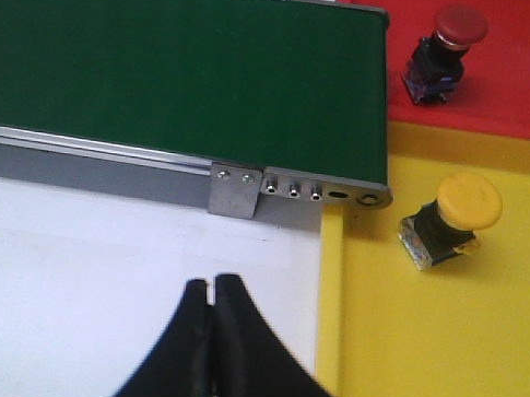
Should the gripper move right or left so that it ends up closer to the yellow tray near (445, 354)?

right

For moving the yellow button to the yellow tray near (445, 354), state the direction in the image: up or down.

down

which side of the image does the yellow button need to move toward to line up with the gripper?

left

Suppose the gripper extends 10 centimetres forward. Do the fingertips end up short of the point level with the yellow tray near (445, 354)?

yes

